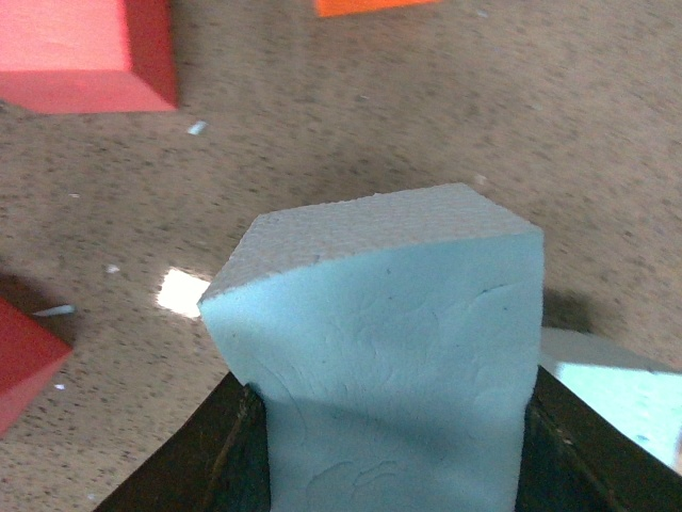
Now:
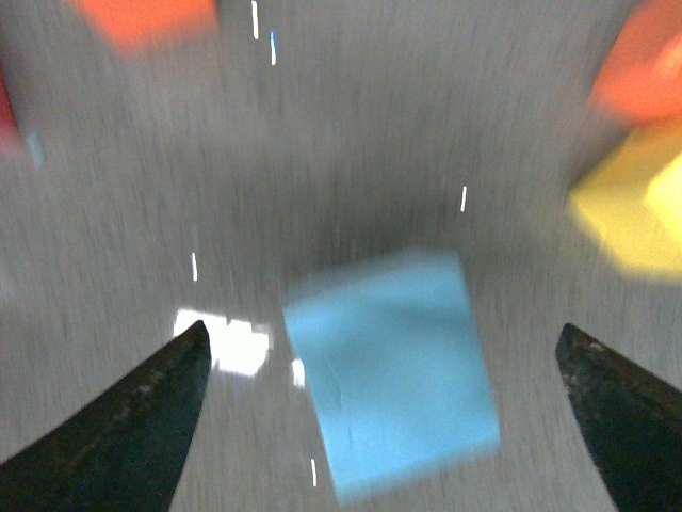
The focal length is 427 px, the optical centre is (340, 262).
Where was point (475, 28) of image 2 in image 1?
out of view
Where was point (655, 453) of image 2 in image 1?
on the gripper
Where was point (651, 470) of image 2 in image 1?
on the gripper
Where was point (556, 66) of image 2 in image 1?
out of view
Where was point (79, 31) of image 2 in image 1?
out of view
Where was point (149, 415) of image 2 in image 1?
on the gripper
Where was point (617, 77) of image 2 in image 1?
out of view
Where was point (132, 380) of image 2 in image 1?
on the gripper
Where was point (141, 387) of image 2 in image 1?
on the gripper
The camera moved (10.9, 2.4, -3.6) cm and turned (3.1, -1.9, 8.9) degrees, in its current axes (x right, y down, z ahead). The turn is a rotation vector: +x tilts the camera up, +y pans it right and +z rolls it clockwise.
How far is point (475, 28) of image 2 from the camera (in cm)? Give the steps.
Same point in image 1: out of view, so can't triangulate
Depth by eye ≈ 25.5 cm
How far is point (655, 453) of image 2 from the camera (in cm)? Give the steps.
Same point in image 1: it moves with the camera, so can't triangulate
Depth by eye ≈ 7.4 cm
